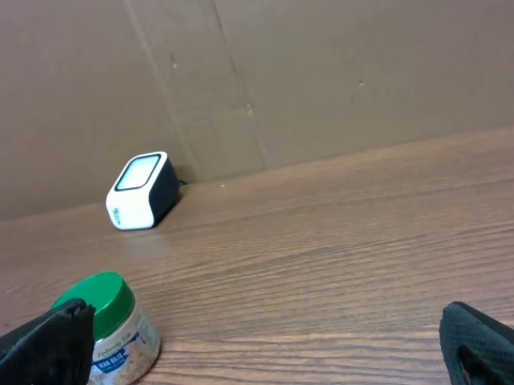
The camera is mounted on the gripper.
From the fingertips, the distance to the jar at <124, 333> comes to 9.7 inches.
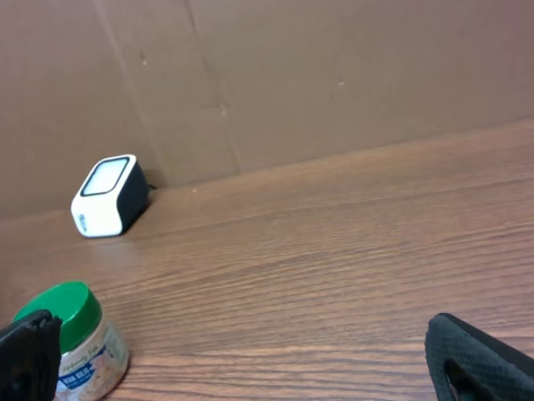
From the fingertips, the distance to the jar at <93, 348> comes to 9.7 inches.
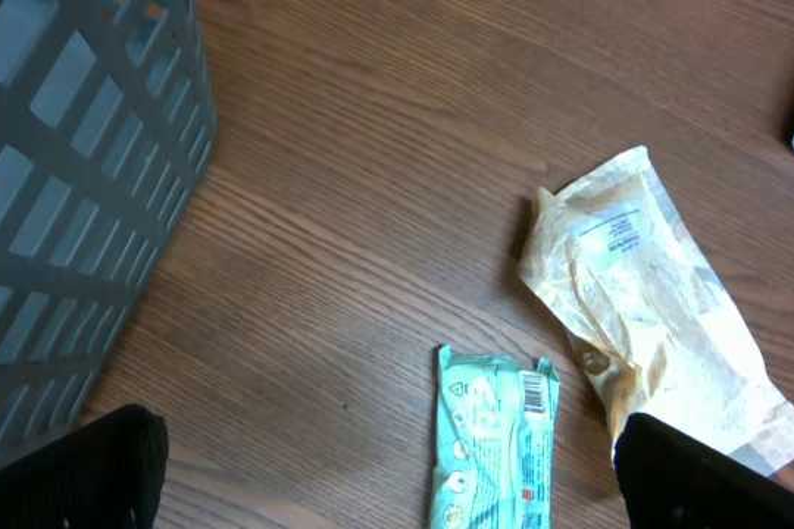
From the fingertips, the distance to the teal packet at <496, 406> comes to 8.6 inches.
